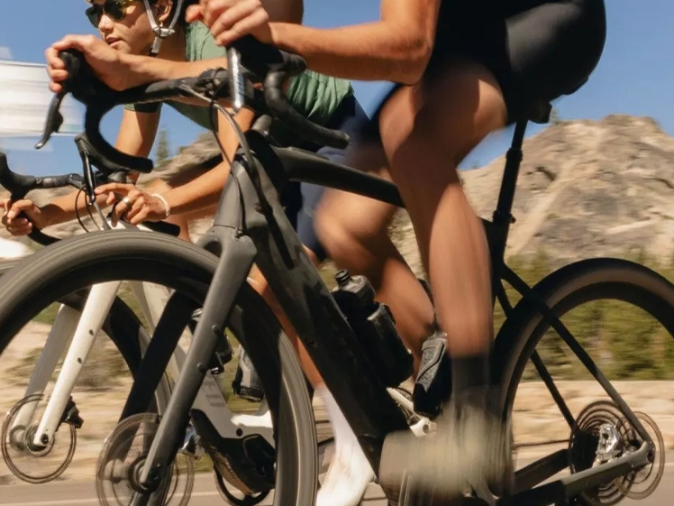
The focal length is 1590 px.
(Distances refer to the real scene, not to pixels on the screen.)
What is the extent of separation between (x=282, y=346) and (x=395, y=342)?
0.41m

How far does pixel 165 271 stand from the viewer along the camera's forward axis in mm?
2786

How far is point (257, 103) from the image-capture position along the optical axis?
111 inches

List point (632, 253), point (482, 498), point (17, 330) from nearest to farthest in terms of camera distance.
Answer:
1. point (17, 330)
2. point (482, 498)
3. point (632, 253)

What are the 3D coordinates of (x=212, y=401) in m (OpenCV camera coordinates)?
(-0.25, 0.30, 3.21)

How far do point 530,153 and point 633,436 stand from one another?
204 ft

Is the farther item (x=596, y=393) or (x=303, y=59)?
(x=596, y=393)

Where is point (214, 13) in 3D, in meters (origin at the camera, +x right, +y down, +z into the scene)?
(-0.21, -0.41, 2.69)

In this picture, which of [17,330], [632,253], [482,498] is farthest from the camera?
[632,253]

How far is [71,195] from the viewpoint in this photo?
3.55 m

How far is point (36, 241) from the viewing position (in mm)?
3931

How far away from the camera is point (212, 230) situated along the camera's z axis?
2925mm

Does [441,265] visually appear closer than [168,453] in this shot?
No

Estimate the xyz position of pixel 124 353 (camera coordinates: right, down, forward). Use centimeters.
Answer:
(-43, 20, 318)

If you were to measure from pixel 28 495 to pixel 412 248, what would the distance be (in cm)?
159

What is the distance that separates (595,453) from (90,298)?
128 centimetres

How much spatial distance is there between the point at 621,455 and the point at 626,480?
0.06m

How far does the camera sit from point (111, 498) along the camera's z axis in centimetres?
281

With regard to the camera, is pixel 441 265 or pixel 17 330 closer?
pixel 17 330

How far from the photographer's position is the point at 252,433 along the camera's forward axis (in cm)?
323

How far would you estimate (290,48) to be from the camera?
2.80m

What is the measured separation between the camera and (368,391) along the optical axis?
10.3ft

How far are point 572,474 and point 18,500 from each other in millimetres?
1333
